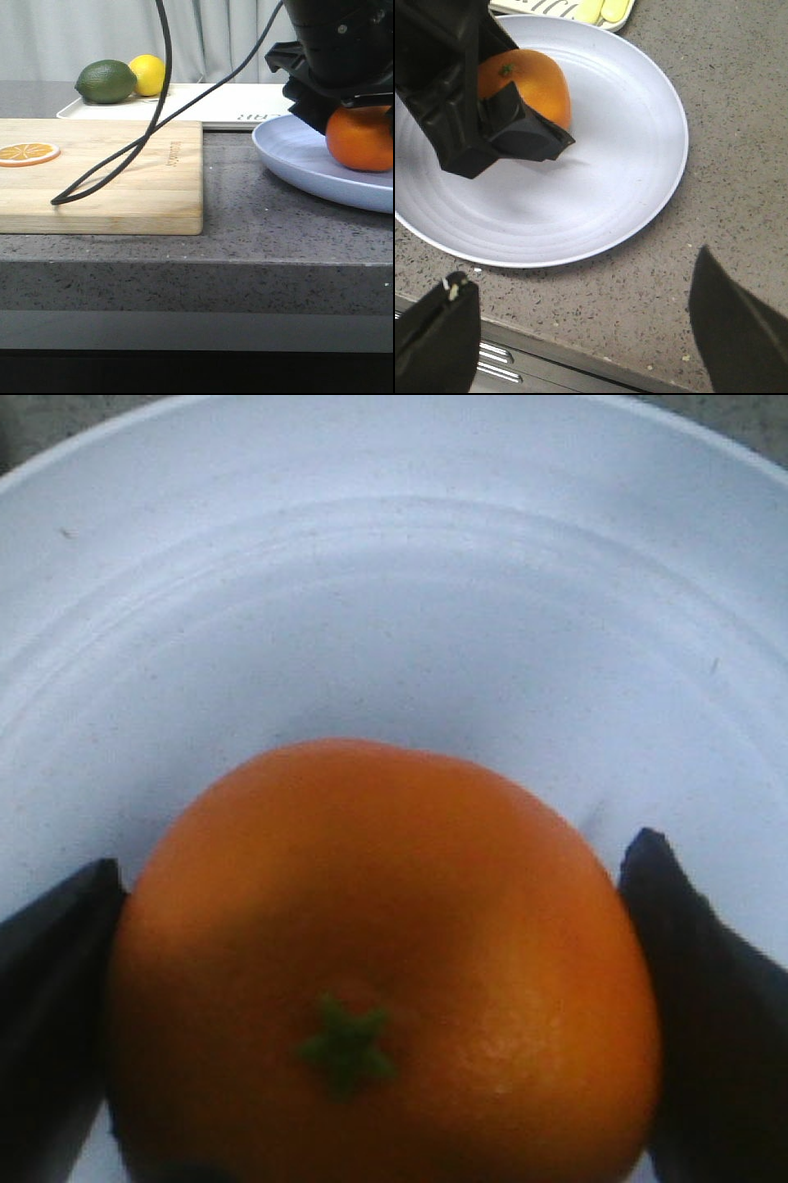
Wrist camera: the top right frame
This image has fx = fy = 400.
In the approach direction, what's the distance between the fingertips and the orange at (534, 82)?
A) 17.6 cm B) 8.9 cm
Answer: A)
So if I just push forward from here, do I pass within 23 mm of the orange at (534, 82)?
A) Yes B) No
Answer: B)
